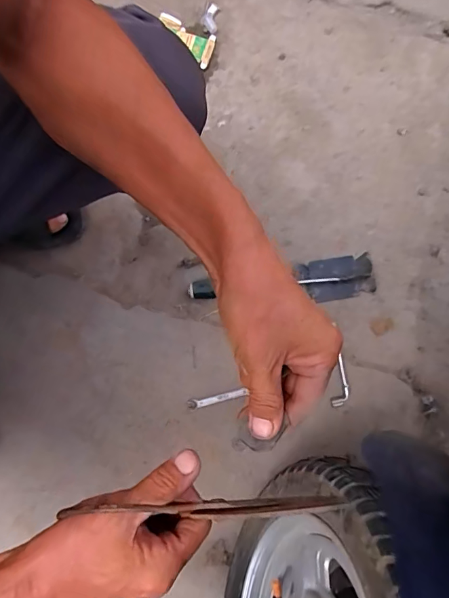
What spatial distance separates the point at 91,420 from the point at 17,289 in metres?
0.249

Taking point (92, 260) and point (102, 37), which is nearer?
point (102, 37)

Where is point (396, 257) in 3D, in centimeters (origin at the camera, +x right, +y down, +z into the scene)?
(29.6, -7.1, 71.5)

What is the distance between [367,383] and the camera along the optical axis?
26.91 inches

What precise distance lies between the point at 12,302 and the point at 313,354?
0.579 m

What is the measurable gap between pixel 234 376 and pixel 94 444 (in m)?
0.251

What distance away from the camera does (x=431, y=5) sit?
0.788 meters

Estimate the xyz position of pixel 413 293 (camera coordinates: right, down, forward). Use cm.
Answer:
(32.3, -0.9, 71.0)

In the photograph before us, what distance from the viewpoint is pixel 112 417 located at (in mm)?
670

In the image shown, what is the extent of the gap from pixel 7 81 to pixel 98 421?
504 mm

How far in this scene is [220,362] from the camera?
0.667 metres

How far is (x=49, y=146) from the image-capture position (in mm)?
358

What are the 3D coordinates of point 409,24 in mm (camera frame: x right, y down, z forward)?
(340, -506, 764)

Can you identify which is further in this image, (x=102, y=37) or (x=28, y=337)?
(x=28, y=337)

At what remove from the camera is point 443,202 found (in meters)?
0.732

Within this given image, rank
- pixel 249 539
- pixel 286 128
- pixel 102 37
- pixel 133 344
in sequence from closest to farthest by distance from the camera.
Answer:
pixel 102 37 → pixel 249 539 → pixel 133 344 → pixel 286 128

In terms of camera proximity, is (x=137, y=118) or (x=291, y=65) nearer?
(x=137, y=118)

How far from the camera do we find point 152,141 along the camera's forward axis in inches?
11.23

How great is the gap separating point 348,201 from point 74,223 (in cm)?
46.9

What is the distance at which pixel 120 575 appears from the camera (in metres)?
0.269

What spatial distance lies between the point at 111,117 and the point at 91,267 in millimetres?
446

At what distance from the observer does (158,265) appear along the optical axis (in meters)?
0.708

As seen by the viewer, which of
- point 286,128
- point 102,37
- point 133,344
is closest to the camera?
point 102,37
